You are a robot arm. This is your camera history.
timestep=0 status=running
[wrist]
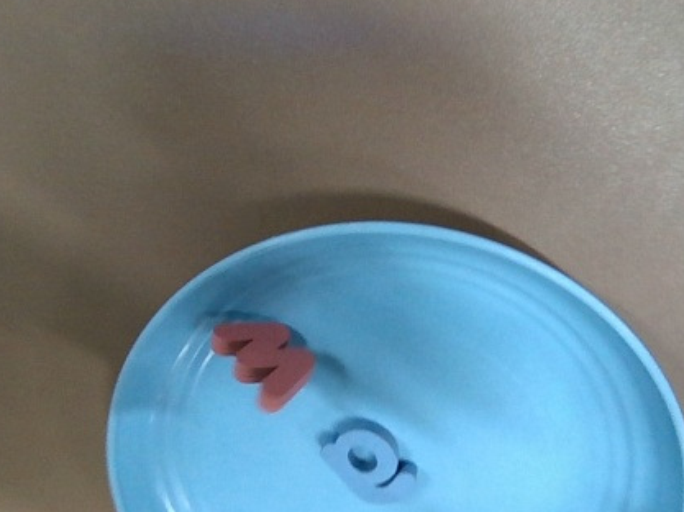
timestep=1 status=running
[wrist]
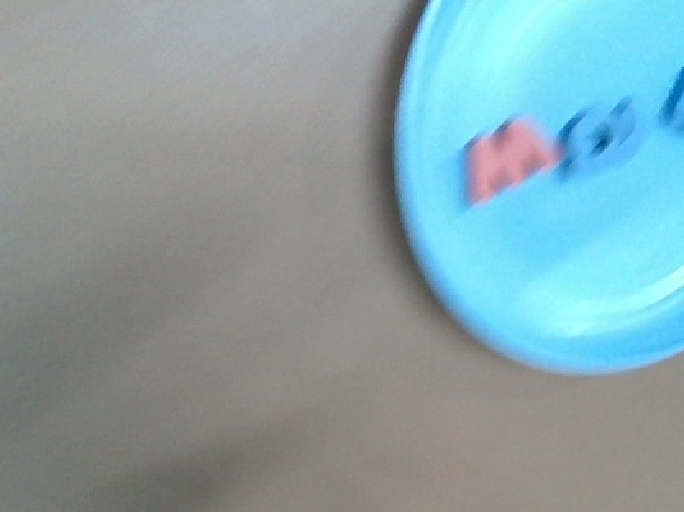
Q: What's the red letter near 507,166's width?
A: 0.9 in
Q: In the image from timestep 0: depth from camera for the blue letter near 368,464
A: 8.8 in
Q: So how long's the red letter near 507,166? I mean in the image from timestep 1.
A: 1.3 in
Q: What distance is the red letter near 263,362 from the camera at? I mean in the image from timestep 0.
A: 8.1 in
